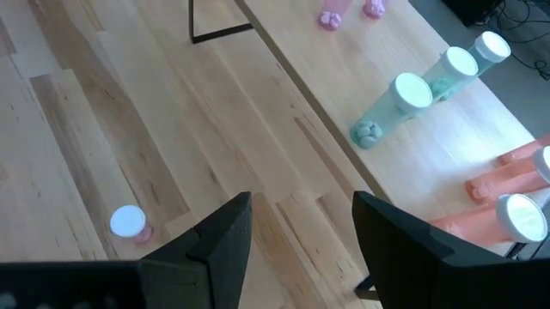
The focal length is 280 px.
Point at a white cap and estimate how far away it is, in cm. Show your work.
Location: (129, 215)
Edge pixels: (110, 221), (145, 221)
Span in the image = 145 − 110 = 35 px
Actual span ≈ 2.7 cm
Depth = focal length × actual span / span in the image = 280 × 2.7 / 35 = 21.6 cm
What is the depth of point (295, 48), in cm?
24.3
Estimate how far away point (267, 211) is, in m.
0.33
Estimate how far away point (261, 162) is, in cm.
35.4
